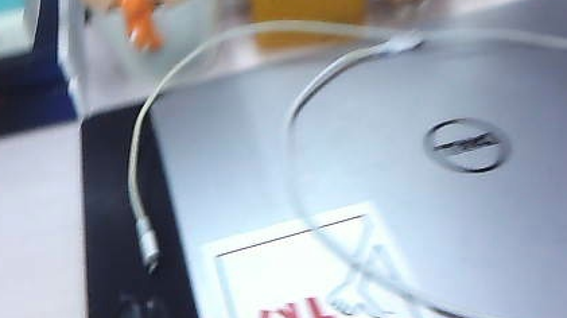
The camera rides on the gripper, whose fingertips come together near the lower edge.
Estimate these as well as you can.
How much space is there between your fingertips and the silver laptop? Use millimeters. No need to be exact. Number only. 253
